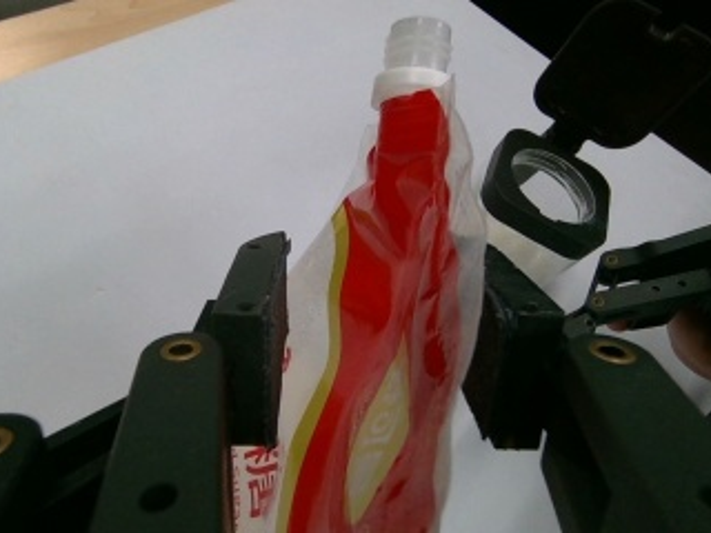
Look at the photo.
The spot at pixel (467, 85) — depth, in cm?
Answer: I'd say 46.4 cm.
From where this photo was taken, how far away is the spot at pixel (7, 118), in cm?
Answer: Roughly 28.3 cm.
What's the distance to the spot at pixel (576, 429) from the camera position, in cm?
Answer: 7.2 cm.
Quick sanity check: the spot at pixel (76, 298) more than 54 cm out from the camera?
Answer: No.
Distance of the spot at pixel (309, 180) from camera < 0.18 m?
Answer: No.
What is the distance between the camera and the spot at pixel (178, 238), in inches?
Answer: Depth: 11.1 in.
